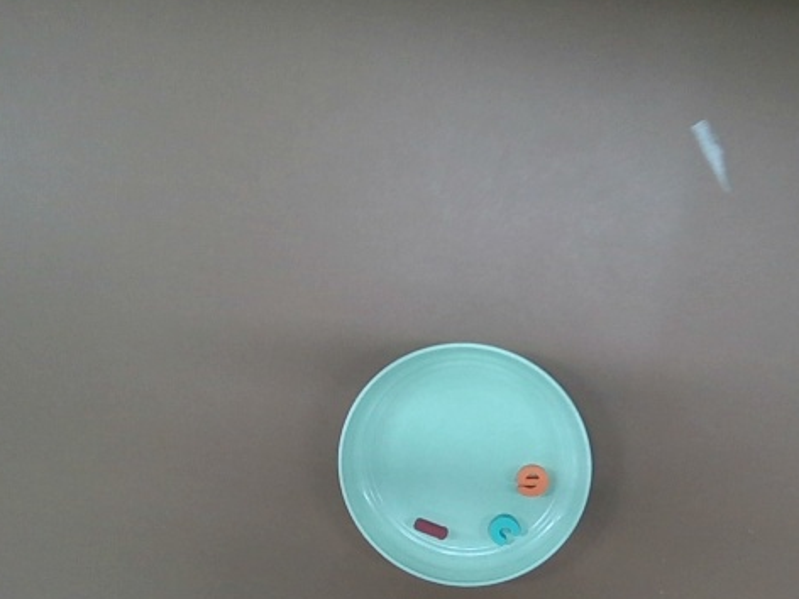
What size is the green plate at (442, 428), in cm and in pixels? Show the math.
Physical span ≈ 19.8 cm
Edges: (339, 464), (589, 464)
Apparent span = 589 - 339 = 250 px
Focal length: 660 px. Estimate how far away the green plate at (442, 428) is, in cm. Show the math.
Depth = focal length * physical span / apparent span = 660 * 19.8 / 250 = 52.3 cm
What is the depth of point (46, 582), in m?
0.591
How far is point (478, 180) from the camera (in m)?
0.495
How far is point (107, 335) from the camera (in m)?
0.540
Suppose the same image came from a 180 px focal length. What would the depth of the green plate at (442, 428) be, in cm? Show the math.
Depth = focal length * physical span / apparent span = 180 * 19.8 / 250 = 14.3 cm
